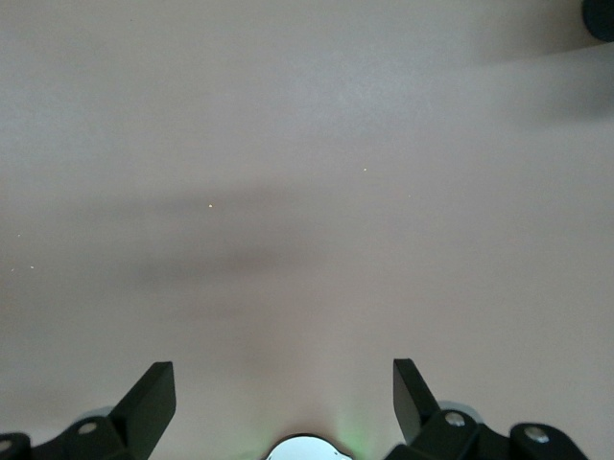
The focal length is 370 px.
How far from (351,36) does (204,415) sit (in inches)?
27.08

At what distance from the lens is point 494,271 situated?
61.8 centimetres

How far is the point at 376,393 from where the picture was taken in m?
0.677

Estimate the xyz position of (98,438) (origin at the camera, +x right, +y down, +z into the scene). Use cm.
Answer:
(-5.7, 5.6, 9.9)

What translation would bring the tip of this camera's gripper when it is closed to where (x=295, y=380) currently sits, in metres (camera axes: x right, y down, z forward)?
(-0.013, 0.210, 0.504)

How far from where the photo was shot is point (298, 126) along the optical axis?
55.4 cm

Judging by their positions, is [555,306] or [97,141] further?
[555,306]

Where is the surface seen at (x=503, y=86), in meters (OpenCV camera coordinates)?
(0.286, -0.214, 0.543)

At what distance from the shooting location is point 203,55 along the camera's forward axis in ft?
1.730

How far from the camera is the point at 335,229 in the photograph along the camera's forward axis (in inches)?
23.45

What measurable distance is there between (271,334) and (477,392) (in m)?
0.394

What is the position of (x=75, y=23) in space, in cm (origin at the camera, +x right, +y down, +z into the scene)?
(-32.7, -29.1, 51.4)

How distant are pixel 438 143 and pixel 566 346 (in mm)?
439

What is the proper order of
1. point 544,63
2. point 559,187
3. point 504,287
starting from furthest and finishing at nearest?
point 504,287, point 559,187, point 544,63

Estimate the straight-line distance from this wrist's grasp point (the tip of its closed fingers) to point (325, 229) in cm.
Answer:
43.8

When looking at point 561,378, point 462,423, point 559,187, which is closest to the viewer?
point 462,423

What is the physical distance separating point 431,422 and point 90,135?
0.609 m

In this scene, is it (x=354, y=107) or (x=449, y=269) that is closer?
(x=354, y=107)

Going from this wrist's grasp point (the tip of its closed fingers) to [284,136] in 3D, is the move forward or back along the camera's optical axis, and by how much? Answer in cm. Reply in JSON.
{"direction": "forward", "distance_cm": 39.4}

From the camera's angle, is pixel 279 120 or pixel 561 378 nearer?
pixel 279 120

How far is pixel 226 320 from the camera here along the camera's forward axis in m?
0.635

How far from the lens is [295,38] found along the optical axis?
20.60 inches

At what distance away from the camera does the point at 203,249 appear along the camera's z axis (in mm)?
602

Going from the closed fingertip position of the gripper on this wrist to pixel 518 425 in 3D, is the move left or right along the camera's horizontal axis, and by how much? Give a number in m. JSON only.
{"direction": "right", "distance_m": 0.068}

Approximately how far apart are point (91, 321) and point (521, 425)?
0.692 meters

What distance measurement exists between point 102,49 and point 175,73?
106 millimetres

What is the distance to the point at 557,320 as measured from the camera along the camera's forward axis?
64.3cm
